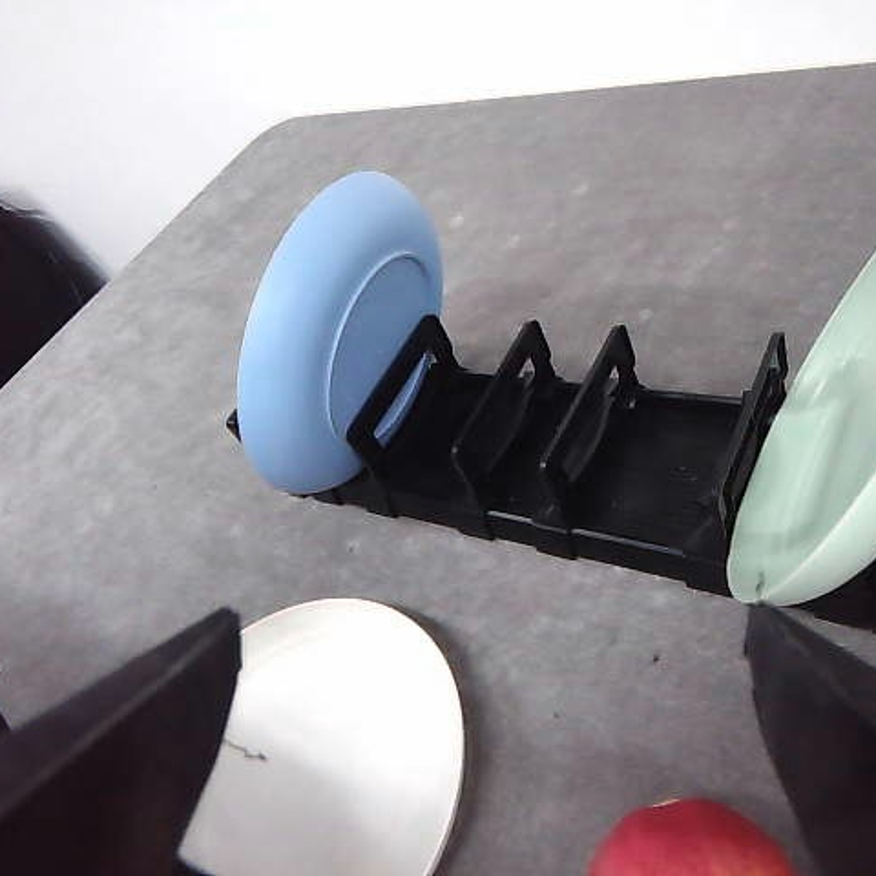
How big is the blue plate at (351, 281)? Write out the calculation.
Actual span ≈ 18.3 cm
Edge pixels: (260, 474), (405, 187)
Span in pixels = √((405 - 260)² + (474 - 187)²) = 322 px
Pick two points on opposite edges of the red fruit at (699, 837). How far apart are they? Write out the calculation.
Actual span ≈ 5.7 cm
Edge pixels: (606, 837), (767, 837)
Span in pixels = 767 - 606 = 161 px
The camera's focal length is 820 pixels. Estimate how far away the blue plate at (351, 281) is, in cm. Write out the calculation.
Distance = focal length × actual span / span in pixels = 820 × 18.3 / 322 = 46.6 cm
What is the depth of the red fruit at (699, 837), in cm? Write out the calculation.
Distance = focal length × actual span / span in pixels = 820 × 5.7 / 161 = 29.0 cm
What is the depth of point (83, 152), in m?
1.38
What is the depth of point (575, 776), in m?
0.38
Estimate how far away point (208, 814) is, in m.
0.44
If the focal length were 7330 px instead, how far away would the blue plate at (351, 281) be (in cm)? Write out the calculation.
Distance = focal length × actual span / span in pixels = 7330 × 18.3 / 322 = 416.6 cm
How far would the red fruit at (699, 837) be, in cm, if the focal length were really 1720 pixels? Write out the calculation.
Distance = focal length × actual span / span in pixels = 1720 × 5.7 / 161 = 60.9 cm
